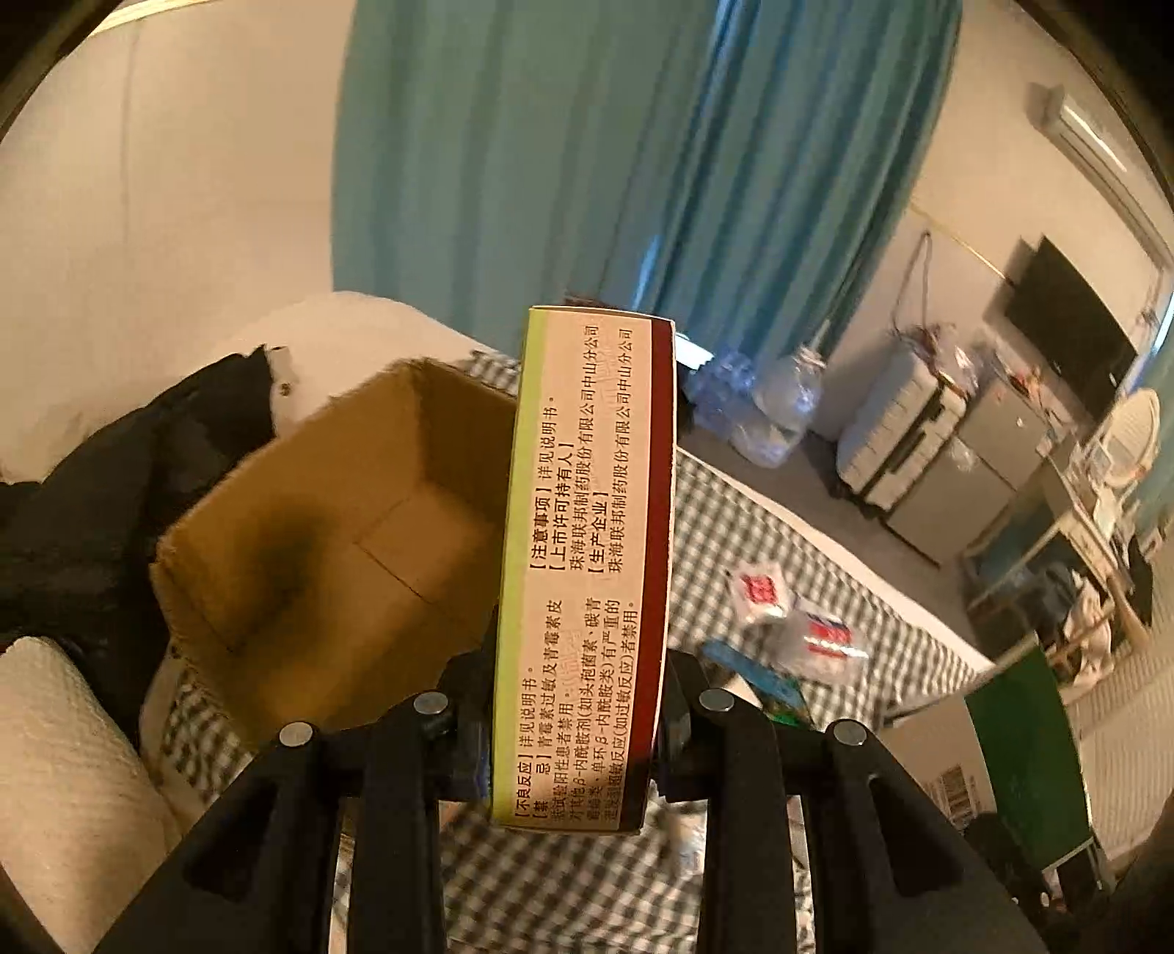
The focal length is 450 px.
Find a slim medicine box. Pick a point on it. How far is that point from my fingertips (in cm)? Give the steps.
Where the fingertips would meet: at (569, 618), depth ≈ 13.1 cm
Slim medicine box: at (588, 558), depth ≈ 8.1 cm
Ahead = object depth − fingertip depth = 8.1 − 13.1 = -5.0 cm
Right of the fingertips ≈ 0.3 cm
Down from the fingertips ≈ -2.4 cm
Distance = √(ahead² + right² + down²) = √((-5.0)² + 0.3² + (-2.4)²) = 5.6 cm
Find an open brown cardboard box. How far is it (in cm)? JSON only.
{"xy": [331, 529], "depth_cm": 33.6}
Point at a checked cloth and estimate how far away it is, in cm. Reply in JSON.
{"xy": [812, 575], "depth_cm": 43.6}
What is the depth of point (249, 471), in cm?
24.0
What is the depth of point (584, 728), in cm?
7.5
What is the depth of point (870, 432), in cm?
136.5
